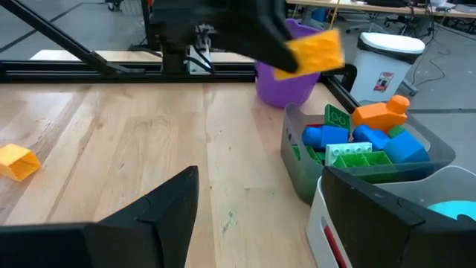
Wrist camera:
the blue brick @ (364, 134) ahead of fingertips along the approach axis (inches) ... 8.9
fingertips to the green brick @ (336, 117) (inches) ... 11.2
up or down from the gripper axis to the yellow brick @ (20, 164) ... down
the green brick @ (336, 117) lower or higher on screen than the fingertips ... higher
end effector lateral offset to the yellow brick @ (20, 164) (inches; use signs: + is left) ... 11.7
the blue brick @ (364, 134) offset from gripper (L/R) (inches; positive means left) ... -6.6
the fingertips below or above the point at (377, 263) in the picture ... above
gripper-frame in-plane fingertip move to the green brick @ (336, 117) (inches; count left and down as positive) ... (-5.2, 1.8)
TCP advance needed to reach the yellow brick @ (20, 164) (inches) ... 7.2
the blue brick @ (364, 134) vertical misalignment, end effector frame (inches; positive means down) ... 2.5
